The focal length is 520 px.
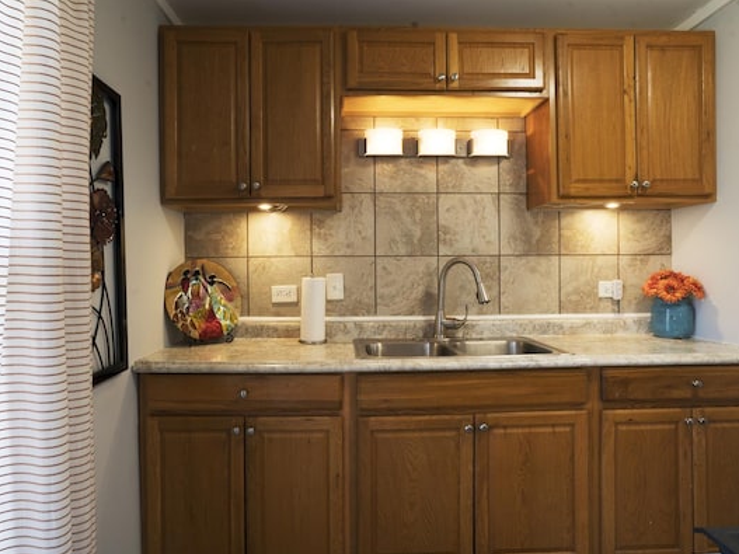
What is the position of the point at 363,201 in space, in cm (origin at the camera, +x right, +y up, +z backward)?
(-3, 37, -253)

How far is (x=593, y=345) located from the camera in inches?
88.5

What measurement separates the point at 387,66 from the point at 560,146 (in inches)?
32.4

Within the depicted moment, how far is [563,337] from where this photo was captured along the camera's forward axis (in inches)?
99.4

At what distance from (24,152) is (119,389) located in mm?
987

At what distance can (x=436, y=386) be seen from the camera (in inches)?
76.6

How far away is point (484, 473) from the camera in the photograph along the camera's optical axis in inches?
77.0

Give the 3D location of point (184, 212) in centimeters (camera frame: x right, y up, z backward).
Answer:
(-88, 31, -246)

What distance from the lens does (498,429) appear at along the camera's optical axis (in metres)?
1.96

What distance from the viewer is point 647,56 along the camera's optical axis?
2.26 m

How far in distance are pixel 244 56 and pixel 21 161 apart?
1328 millimetres

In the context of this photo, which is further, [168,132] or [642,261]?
[642,261]

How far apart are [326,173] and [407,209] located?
52 centimetres

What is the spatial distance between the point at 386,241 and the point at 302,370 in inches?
34.4

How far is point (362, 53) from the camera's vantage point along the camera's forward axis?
217 cm

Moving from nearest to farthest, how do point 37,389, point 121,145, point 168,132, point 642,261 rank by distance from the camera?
point 37,389, point 121,145, point 168,132, point 642,261

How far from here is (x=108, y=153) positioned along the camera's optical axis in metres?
1.72

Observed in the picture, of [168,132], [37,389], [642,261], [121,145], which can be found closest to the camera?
[37,389]

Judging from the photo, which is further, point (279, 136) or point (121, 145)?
point (279, 136)

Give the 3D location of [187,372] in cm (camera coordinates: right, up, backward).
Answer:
(-68, -35, -192)

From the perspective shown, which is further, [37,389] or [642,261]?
[642,261]

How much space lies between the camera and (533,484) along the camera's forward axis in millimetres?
1973

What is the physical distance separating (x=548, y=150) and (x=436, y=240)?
65cm
